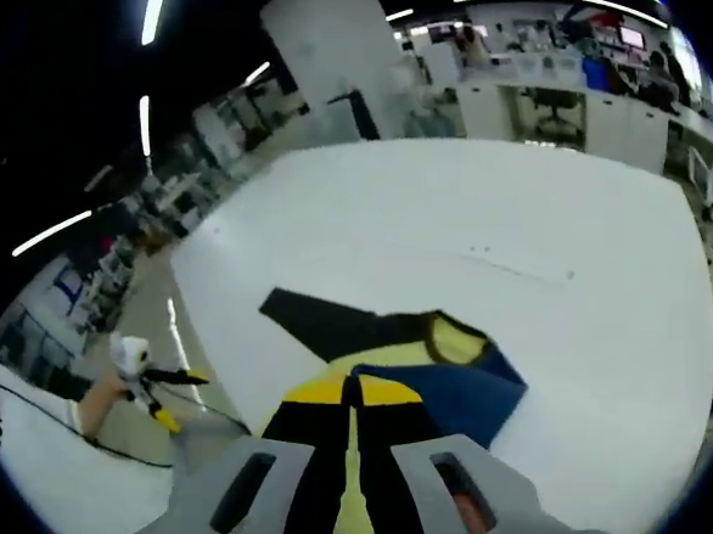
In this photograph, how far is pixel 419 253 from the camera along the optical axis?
58.8 cm

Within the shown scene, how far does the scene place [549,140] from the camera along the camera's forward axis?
1.994 metres

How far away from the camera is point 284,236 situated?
0.897m

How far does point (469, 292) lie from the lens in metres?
0.467

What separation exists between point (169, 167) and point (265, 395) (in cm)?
579.4

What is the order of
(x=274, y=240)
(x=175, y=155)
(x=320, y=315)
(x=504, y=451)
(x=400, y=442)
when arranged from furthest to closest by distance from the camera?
(x=175, y=155) → (x=274, y=240) → (x=320, y=315) → (x=504, y=451) → (x=400, y=442)

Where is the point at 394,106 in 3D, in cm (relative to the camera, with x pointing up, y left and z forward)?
(179.7, -43.6, 247.7)

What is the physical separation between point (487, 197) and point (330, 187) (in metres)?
0.633

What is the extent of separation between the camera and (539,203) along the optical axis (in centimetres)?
53.0

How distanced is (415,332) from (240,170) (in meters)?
5.276

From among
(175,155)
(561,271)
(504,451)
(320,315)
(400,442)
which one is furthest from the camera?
(175,155)

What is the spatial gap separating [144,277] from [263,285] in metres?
5.263

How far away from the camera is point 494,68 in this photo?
1.798 m

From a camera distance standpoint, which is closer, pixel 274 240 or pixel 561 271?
pixel 561 271

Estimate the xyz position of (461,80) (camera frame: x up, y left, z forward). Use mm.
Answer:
(1645, -942, 1716)

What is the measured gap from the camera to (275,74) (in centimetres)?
266.1

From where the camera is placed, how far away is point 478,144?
83.9cm

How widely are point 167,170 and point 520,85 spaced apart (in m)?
6.059

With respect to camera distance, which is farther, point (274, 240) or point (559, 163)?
point (274, 240)

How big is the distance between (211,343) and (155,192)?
18.245 feet

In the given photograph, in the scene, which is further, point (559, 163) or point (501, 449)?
point (559, 163)

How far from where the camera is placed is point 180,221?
448.2 centimetres

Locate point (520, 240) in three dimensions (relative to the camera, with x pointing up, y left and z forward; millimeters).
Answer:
(58, -363, 490)
